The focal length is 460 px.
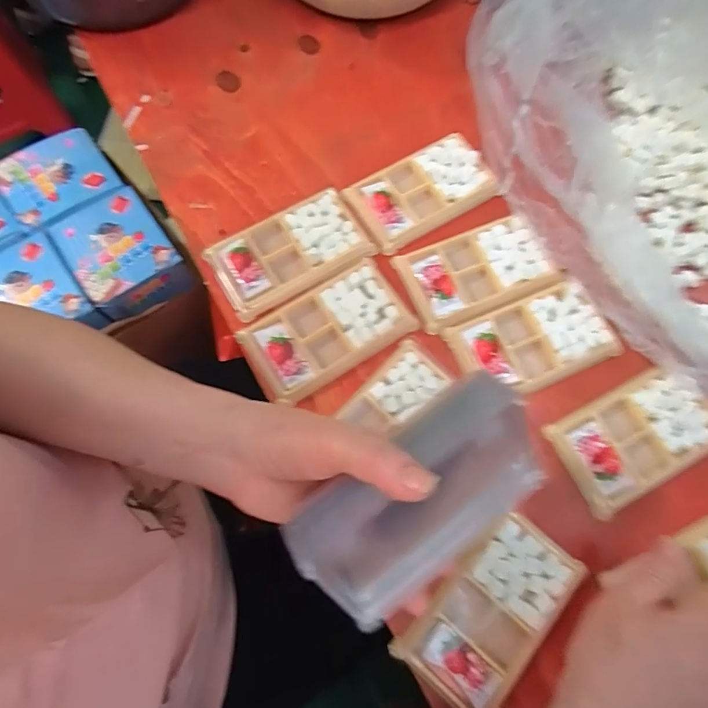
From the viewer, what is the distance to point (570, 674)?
0.273m

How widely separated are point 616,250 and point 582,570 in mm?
268

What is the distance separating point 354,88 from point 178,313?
18.07 inches

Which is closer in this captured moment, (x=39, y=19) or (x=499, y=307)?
(x=499, y=307)

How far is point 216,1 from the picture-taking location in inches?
20.17

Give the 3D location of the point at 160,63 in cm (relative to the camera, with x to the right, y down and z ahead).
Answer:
(-21.0, -31.6, 49.6)

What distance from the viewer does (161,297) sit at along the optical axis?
75.3cm

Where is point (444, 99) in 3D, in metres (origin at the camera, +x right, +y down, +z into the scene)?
(0.097, -0.272, 0.488)

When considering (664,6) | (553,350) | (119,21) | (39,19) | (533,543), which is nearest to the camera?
(533,543)

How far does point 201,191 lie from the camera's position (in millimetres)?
441

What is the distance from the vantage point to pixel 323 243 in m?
0.412

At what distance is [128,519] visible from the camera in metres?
0.300

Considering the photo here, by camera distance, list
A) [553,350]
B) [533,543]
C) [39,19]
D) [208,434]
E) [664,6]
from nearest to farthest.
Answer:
[208,434]
[533,543]
[553,350]
[664,6]
[39,19]

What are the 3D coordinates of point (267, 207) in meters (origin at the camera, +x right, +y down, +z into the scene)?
(-0.082, -0.139, 0.434)

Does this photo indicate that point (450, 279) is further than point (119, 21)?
No

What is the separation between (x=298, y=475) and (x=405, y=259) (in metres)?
0.235

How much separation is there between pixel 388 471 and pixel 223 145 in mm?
384

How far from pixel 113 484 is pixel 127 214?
558 mm

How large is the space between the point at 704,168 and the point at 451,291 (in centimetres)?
27.7

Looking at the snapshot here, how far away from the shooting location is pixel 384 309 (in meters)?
0.400

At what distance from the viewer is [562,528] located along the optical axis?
359 millimetres

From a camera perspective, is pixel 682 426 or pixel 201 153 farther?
pixel 201 153

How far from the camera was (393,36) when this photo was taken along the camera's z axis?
494 mm
